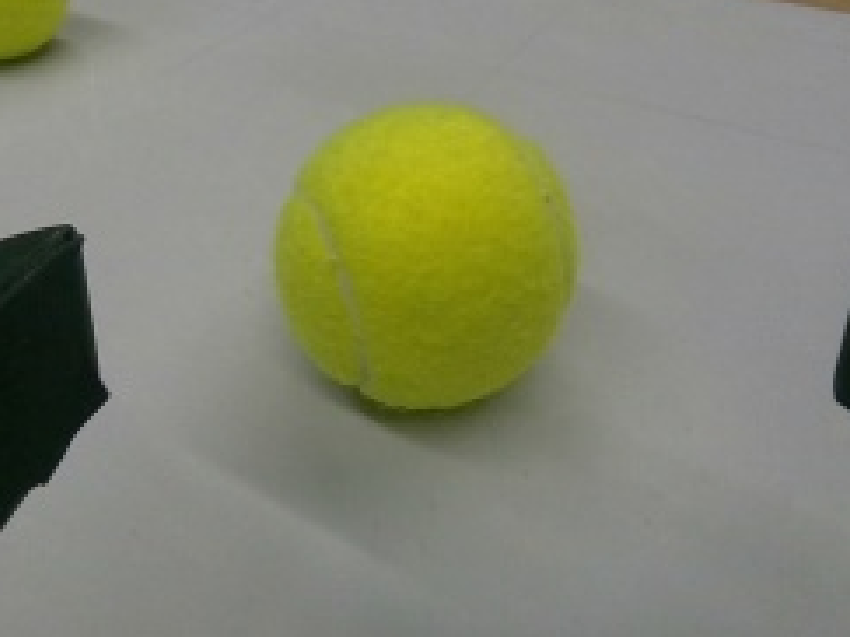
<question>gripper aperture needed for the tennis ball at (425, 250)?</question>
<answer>I'd estimate 60 mm.</answer>
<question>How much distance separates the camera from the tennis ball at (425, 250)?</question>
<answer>Maybe 137 mm.</answer>
